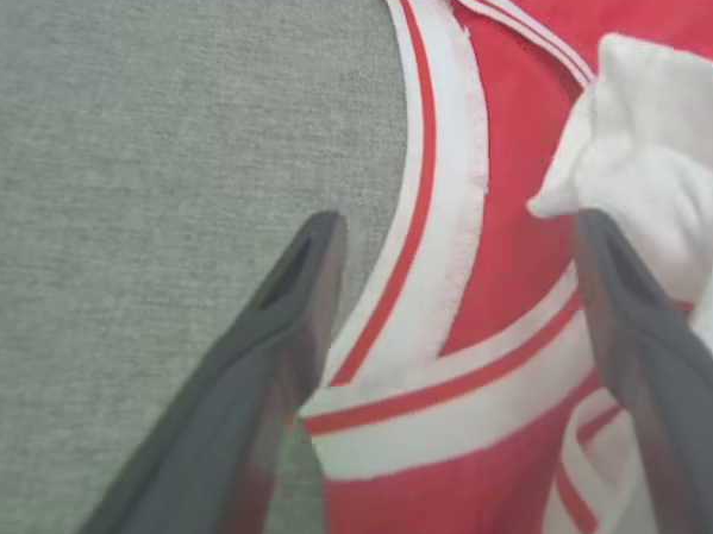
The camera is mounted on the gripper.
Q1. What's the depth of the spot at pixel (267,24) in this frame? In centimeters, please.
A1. Roughly 18.4 centimeters.

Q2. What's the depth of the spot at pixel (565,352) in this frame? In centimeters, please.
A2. Roughly 12.6 centimeters.

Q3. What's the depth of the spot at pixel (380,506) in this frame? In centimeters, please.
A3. Roughly 11.8 centimeters.

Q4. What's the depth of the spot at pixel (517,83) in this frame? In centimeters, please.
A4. Roughly 17.3 centimeters.

